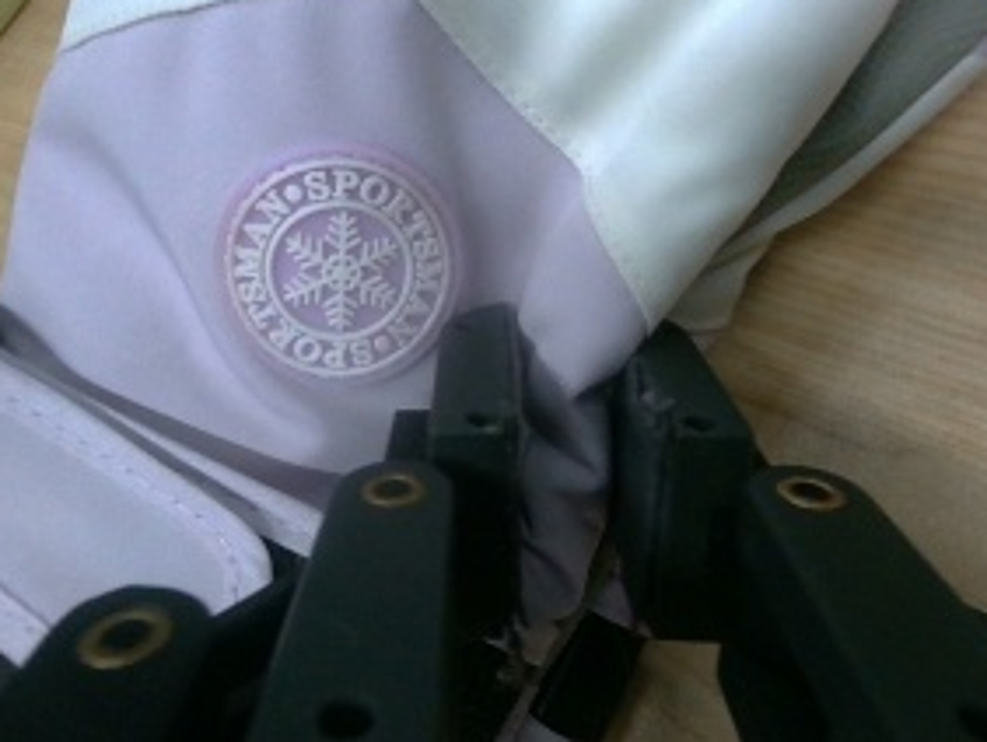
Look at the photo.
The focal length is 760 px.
Estimate how far from the lens the round emblem is. [m] Round it. Leave out the unit.
0.10
In the actual world, the round emblem at x=341, y=274 is how far from the glove at x=397, y=120? [m] Round it. Leave out the unit.
0.02
Give me the width of the round emblem, please. [m] Round it. Leave out the unit.
0.03
So how far away from us is the glove at x=397, y=120 in this picture? [m] Round it. Leave out the unit.
0.09
